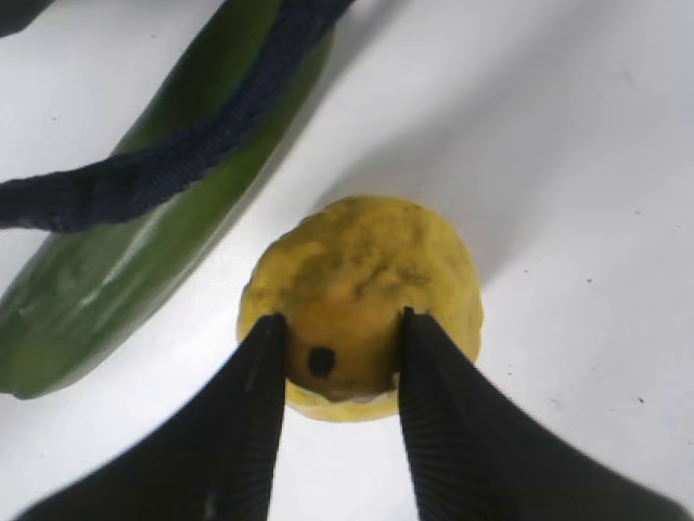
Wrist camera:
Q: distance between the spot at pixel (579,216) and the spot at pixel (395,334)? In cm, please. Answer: ~11.8 cm
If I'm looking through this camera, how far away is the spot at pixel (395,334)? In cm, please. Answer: ~11.6 cm
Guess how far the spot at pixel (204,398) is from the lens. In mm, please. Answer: ~84 mm
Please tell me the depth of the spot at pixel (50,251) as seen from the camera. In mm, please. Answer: ~167 mm
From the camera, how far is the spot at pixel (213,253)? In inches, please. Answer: ~8.4 in
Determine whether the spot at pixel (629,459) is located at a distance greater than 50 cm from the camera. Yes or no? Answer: no
